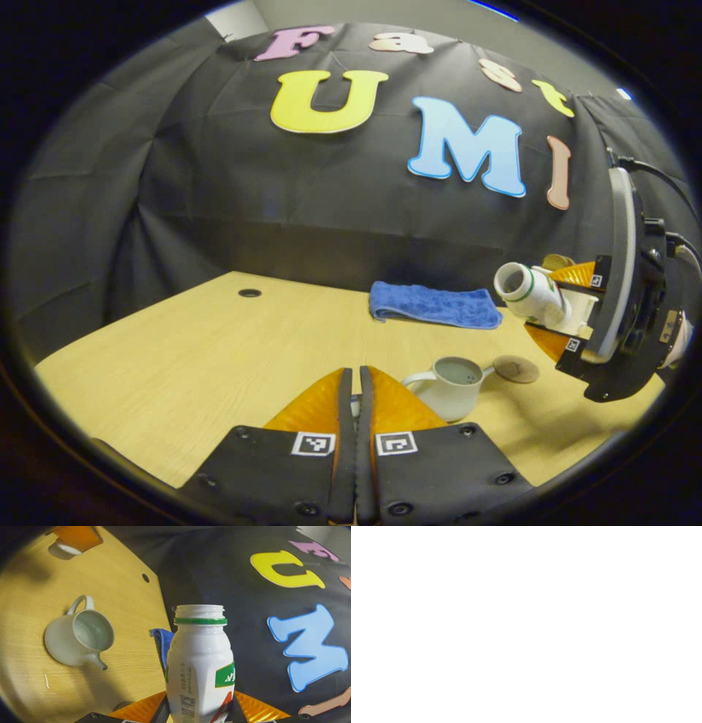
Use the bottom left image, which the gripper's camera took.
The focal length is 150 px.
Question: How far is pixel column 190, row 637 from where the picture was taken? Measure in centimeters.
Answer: Its depth is about 10.0 cm.

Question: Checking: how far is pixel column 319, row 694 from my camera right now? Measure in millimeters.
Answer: Roughly 341 mm.

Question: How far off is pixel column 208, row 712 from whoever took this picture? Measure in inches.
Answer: Pixel column 208, row 712 sits about 3.8 in away.

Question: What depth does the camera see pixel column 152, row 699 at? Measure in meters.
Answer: The depth is 0.116 m.

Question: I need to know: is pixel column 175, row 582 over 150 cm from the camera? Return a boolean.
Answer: False

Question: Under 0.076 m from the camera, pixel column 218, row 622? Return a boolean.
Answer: False

